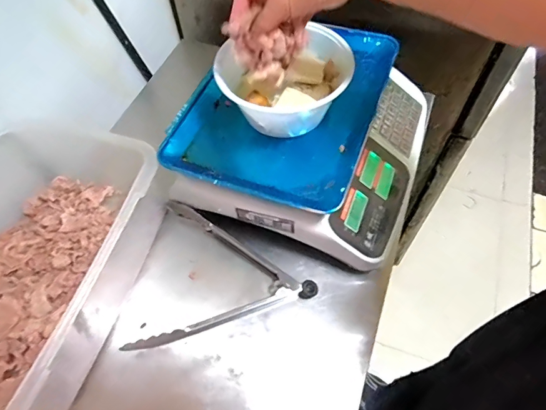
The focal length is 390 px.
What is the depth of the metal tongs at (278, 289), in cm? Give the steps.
Endpoints: (120, 349), (317, 286)
Real span ≈ 27.1 cm
Apparent span = √((317 - 120)² + (349 - 286)²) = 207 px
Distance from the camera = focal length × real span / apparent span = 390 × 27.1 / 207 = 51.1 cm
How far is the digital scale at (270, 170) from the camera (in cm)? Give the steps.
Endpoints: (175, 116), (407, 205)
Real span ≈ 35.5 cm
Apparent span = √((407 - 175)² + (205 - 116)²) = 248 px
Distance from the camera = focal length × real span / apparent span = 390 × 35.5 / 248 = 55.8 cm
